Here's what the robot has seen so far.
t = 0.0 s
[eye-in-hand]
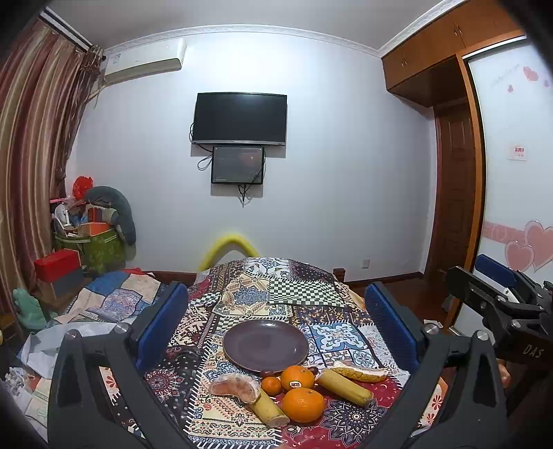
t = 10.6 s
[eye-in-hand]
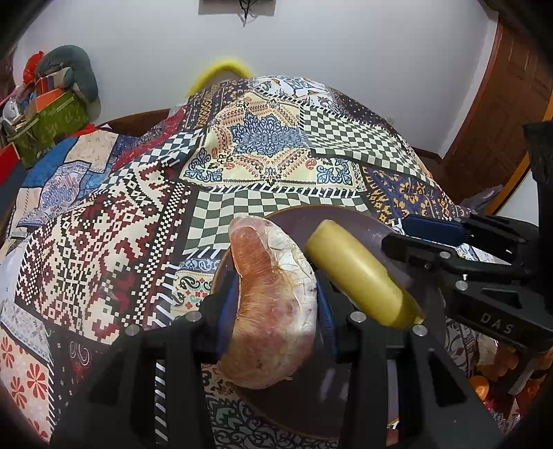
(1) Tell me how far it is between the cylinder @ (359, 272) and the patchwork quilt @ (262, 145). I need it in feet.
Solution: 0.8
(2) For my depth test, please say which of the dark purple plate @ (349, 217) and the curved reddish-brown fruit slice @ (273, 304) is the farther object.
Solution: dark purple plate
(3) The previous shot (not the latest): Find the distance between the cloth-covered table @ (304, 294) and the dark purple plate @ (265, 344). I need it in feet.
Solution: 1.0
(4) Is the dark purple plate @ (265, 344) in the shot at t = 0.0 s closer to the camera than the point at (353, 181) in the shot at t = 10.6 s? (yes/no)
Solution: No
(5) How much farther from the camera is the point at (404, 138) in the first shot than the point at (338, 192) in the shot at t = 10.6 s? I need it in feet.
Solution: 4.9
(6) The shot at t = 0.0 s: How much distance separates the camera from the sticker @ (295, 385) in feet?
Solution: 0.9
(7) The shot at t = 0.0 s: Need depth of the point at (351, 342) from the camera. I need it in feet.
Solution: 1.4
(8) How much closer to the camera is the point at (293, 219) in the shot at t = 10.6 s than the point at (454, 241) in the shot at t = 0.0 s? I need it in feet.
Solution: 4.6
